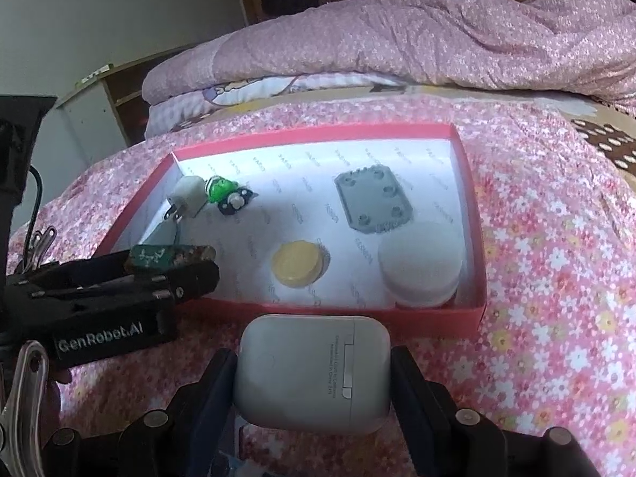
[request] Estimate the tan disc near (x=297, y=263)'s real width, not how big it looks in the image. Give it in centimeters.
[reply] Around 3.3cm.
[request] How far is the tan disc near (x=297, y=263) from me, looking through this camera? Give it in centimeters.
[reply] Around 20.4cm.
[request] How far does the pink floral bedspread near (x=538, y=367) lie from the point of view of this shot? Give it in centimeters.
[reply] Around 13.8cm.
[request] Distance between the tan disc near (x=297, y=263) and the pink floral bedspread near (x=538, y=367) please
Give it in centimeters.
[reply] Around 15.4cm.
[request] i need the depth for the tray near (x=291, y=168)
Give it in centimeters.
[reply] Around 29.0cm.
